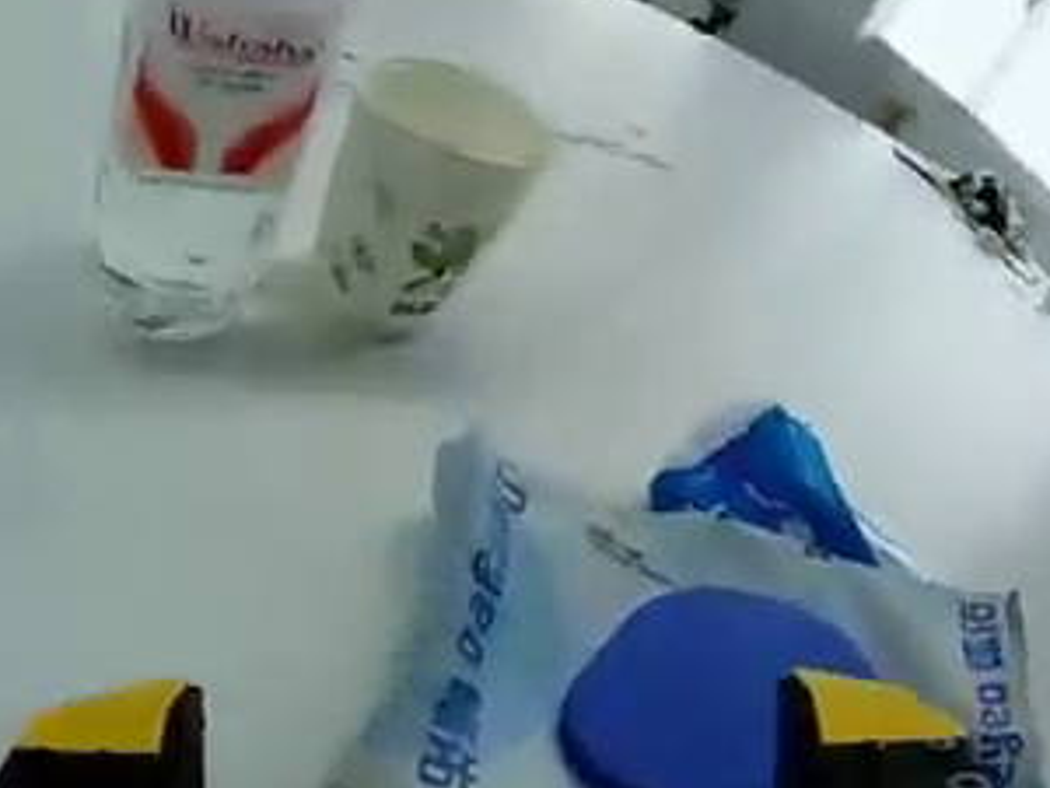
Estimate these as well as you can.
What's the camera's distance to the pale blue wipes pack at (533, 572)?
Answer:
About 19.3 centimeters from the camera.
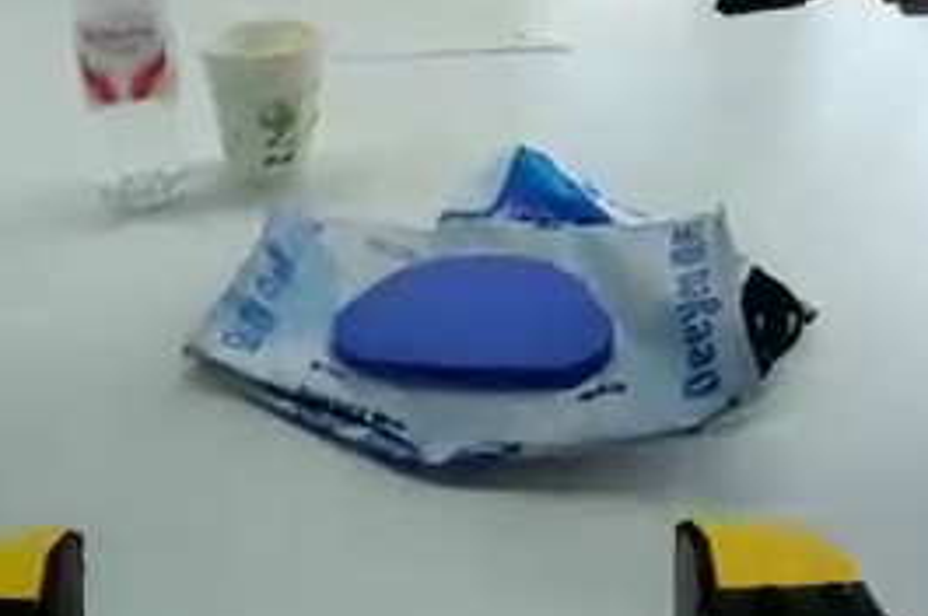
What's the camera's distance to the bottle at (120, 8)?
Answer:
About 34.0 centimeters from the camera.
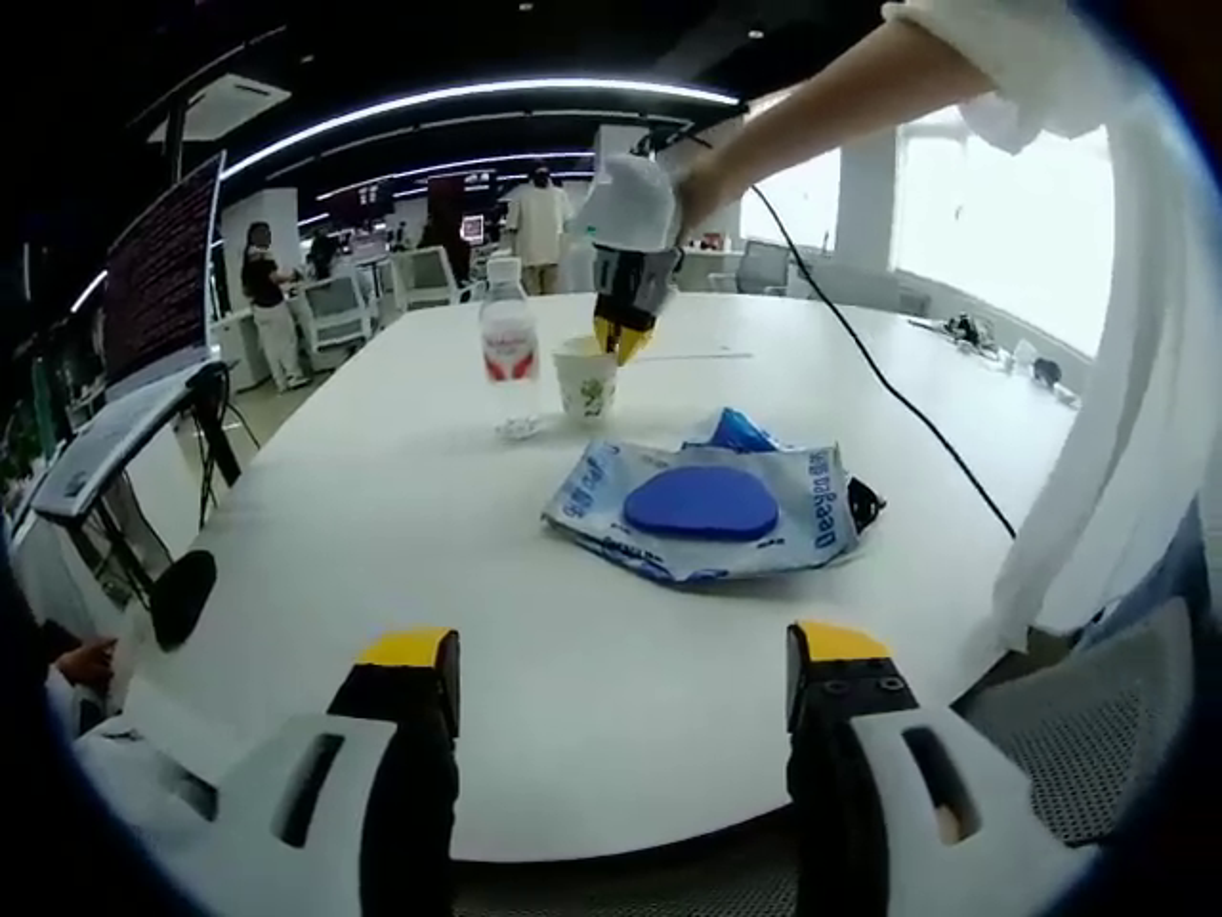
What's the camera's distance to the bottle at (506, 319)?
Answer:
About 33.8 centimeters from the camera.
